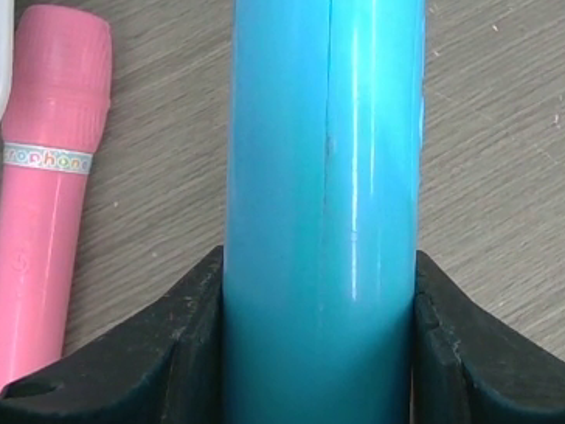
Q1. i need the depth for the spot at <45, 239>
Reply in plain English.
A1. About 291 millimetres from the camera.

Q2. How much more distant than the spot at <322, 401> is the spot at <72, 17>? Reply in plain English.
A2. 182 millimetres behind.

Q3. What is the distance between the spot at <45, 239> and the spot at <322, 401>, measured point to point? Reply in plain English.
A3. roughly 217 millimetres

